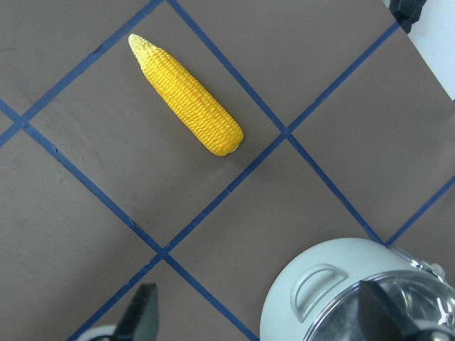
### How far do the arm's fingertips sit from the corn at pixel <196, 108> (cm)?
The corn at pixel <196, 108> sits 27.0 centimeters from the gripper's fingertips.

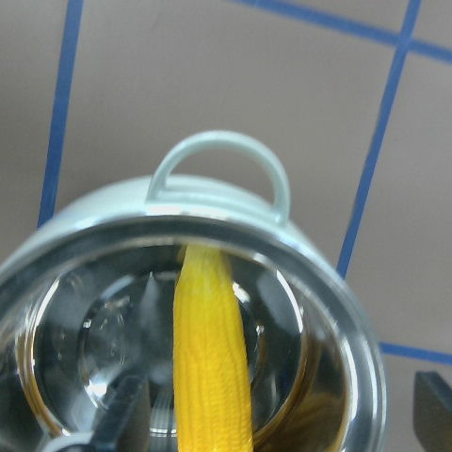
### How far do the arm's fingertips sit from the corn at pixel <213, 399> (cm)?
The corn at pixel <213, 399> sits 11.8 centimeters from the gripper's fingertips.

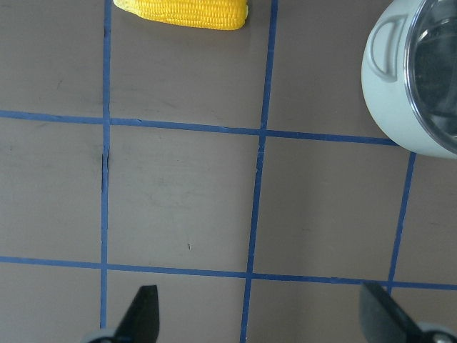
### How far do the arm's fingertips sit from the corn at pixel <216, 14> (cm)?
The corn at pixel <216, 14> sits 38.8 centimeters from the gripper's fingertips.

